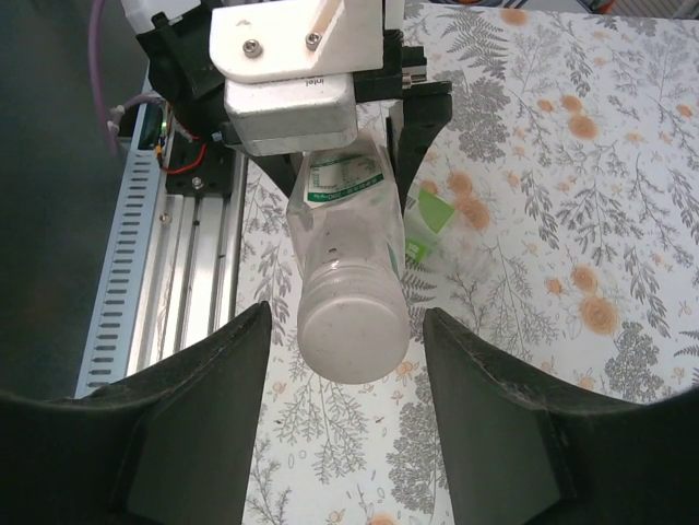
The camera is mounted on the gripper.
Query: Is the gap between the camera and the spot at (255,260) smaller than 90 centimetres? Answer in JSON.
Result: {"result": true}
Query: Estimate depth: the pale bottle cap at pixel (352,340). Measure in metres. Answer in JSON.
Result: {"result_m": 0.148}
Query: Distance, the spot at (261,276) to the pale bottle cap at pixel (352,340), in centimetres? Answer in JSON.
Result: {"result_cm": 30.6}
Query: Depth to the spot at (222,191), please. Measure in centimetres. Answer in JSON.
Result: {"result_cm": 46.9}
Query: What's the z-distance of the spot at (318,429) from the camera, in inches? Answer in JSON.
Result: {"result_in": 15.1}
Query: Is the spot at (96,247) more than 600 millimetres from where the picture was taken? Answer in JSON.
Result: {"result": false}
